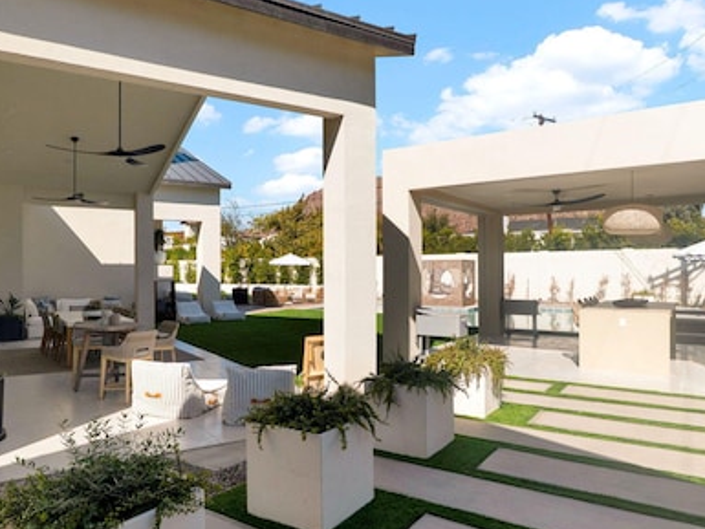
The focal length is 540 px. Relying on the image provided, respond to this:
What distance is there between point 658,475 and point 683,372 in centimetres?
537

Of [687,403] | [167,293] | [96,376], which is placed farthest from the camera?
[167,293]

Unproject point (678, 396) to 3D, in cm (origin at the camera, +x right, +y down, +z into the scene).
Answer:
(449, 182, 762)

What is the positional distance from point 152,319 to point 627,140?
35.6ft

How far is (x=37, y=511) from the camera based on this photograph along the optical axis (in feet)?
7.28

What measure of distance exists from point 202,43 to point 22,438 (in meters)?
4.31

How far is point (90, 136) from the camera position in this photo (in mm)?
10530

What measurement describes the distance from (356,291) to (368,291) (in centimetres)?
22

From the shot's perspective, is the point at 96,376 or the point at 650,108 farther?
the point at 96,376

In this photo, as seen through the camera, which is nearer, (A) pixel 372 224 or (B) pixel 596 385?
(A) pixel 372 224

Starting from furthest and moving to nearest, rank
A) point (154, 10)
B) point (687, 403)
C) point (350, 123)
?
1. point (687, 403)
2. point (350, 123)
3. point (154, 10)

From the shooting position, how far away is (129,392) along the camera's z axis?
7150mm

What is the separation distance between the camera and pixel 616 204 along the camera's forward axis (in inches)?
496

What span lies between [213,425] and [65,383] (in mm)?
3614

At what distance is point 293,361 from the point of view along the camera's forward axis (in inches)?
397

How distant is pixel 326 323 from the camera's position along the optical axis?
20.1ft

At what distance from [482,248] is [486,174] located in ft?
19.2

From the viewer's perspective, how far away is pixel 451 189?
30.9 ft

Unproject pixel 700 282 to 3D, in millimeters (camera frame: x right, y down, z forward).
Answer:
(12240, 645, 19489)

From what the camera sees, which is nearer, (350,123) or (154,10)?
(154,10)

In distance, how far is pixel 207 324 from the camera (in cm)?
1661

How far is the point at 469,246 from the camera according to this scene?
996 inches

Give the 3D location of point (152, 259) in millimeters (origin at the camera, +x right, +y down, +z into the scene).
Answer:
(-4876, -134, 13101)
